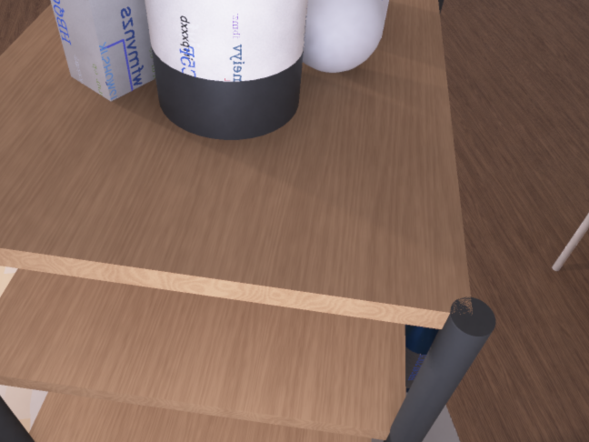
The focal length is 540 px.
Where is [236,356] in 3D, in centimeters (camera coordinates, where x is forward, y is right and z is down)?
(37.9, -4.0, 9.4)

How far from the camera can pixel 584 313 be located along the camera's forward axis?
1.964 m

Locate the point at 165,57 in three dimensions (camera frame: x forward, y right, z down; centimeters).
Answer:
(29.0, -6.8, -8.7)

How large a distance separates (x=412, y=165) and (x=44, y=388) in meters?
0.279

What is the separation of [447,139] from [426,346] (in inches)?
18.33

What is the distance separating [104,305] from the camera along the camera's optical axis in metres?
0.400

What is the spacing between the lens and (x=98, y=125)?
31.7 cm

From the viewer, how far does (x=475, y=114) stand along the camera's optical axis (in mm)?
2756

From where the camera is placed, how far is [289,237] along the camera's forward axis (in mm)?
269

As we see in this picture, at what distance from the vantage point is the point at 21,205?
0.272 metres

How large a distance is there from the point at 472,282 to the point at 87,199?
6.328 feet

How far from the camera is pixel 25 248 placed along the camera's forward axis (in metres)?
0.255

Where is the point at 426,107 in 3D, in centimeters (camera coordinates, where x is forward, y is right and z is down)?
(35.2, 8.7, -7.4)

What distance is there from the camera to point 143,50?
330 mm

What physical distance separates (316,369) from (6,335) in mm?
213

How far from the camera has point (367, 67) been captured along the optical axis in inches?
14.92

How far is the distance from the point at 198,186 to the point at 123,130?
0.211ft
